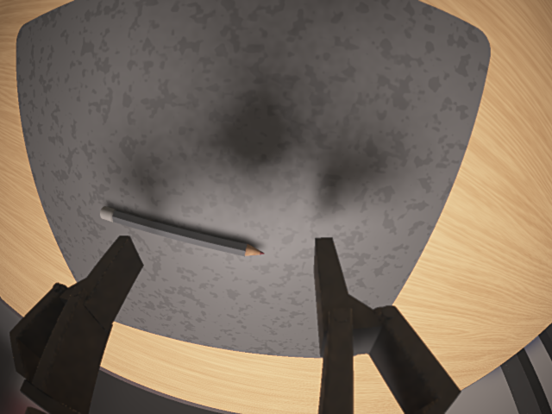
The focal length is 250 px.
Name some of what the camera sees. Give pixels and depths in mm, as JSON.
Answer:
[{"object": "pencil", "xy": [178, 233], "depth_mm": 139}]

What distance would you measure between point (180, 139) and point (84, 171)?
77 mm

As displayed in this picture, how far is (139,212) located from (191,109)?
74 mm

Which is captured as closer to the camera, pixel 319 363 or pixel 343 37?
pixel 343 37

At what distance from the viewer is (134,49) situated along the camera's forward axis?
9.3 centimetres

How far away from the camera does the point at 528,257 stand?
0.14 metres

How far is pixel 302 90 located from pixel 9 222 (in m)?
0.32

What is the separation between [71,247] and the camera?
6.63 inches

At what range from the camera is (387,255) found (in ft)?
0.48

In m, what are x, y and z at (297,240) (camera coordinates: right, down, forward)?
(0.013, 0.019, 0.144)

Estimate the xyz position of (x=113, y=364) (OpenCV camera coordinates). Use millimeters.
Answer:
(-288, 271, 320)

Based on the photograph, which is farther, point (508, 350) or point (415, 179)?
point (508, 350)

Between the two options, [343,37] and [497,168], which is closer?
[343,37]

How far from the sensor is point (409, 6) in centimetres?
7.5

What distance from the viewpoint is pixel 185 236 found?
13.9cm

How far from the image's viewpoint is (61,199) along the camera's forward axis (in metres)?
0.14

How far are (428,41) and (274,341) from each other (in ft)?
0.79

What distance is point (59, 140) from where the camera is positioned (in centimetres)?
11.9
